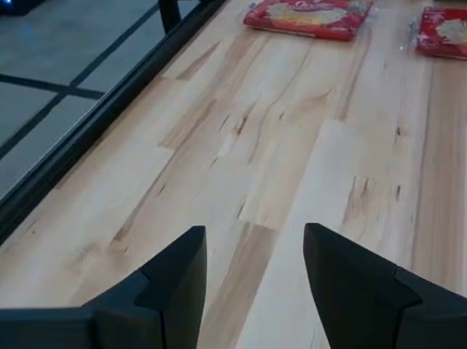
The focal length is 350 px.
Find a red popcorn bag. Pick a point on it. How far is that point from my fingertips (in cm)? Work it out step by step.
Where the fingertips would meet: pixel (254, 239), depth ~ 11.0 cm
Red popcorn bag: pixel (320, 17), depth ~ 49.0 cm
Forward = object depth - fingertip depth = 49.0 - 11.0 = 38.0 cm
Right of the fingertips ~ 12.9 cm
Down from the fingertips ~ -24.6 cm
Straight-line distance = sqrt(forward**2 + right**2 + down**2) = sqrt(38.0**2 + 12.9**2 + (-24.6)**2) = 47.1 cm
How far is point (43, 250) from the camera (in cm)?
30.3
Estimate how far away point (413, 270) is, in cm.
25.6
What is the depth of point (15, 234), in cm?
31.8
